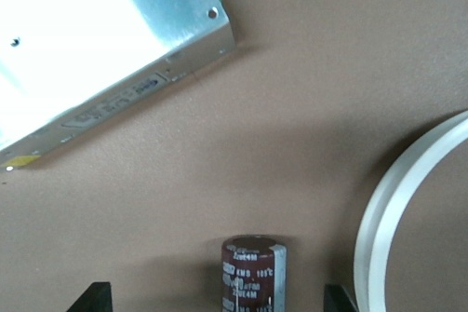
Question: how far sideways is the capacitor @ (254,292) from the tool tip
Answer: Right 1.6 centimeters.

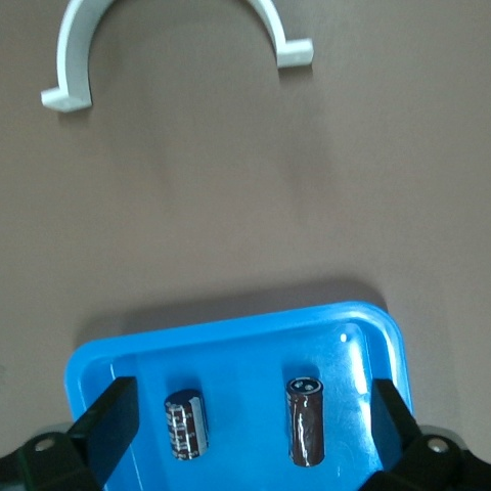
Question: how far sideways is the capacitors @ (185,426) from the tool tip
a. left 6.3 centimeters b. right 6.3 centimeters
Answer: a

